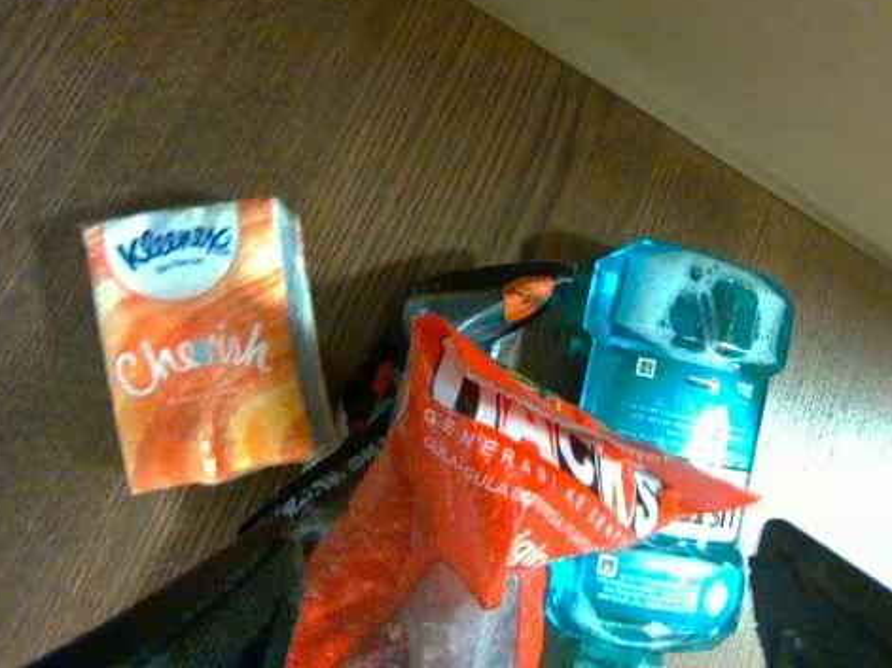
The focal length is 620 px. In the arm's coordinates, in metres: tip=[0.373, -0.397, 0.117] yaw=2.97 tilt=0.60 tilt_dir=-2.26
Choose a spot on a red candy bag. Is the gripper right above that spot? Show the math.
Red candy bag: at (502, 489)
Spot straight below the gripper: (479, 513)
Error right in the picture ≈ 0.004 m
Error up in the picture ≈ 0.004 m
Picture right, in the arm's axes = (cos(yaw), sin(yaw)) = (cos(2.97), sin(2.97)) = (-0.985, 0.171)
Picture up, in the arm's axes = (-sin(yaw), cos(yaw)) = (-0.171, -0.985)
Move = error right * picture right + error up * picture up = 0.004 * (-0.985, 0.171) + 0.004 * (-0.171, -0.985) = (-0.005, -0.003) m
New position = tip + move = (0.373, -0.397) + (-0.005, -0.003) = (0.368, -0.400) m
Length of the move = sqrt((-0.005)^2 + (-0.003)^2) = 0.006 m
Lined up (within 0.02 m)? 0.006 < 0.02, so yes
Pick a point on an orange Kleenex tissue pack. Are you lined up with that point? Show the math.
Orange Kleenex tissue pack: at (196, 267)
Spot straight below the gripper: (479, 513)
Error right in the picture ≈ -0.061 m
Error up in the picture ≈ 0.053 m
Picture right, in the arm's axes = (cos(yaw), sin(yaw)) = (cos(2.97), sin(2.97)) = (-0.985, 0.171)
Picture up, in the arm's axes = (-sin(yaw), cos(yaw)) = (-0.171, -0.985)
Move = error right * picture right + error up * picture up = -0.061 * (-0.985, 0.171) + 0.053 * (-0.171, -0.985) = (0.051, -0.063) m
New position = tip + move = (0.373, -0.397) + (0.051, -0.063) = (0.424, -0.460) m
Length of the move = sqrt(0.051^2 + (-0.063)^2) = 0.081 m
Lined up (within 0.02 m)? 0.081 >= 0.02, so no
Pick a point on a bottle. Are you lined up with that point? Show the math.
Bottle: at (688, 316)
Spot straight below the gripper: (479, 513)
Error right in the picture ≈ 0.086 m
Error up in the picture ≈ 0.046 m
Picture right, in the arm's axes = (cos(yaw), sin(yaw)) = (cos(2.97), sin(2.97)) = (-0.985, 0.171)
Picture up, in the arm's axes = (-sin(yaw), cos(yaw)) = (-0.171, -0.985)
Move = error right * picture right + error up * picture up = 0.086 * (-0.985, 0.171) + 0.046 * (-0.171, -0.985) = (-0.093, -0.031) m
New position = tip + move = (0.373, -0.397) + (-0.093, -0.031) = (0.280, -0.428) m
Length of the move = sqrt((-0.093)^2 + (-0.031)^2) = 0.098 m
Lined up (within 0.02 m)? 0.098 >= 0.02, so no
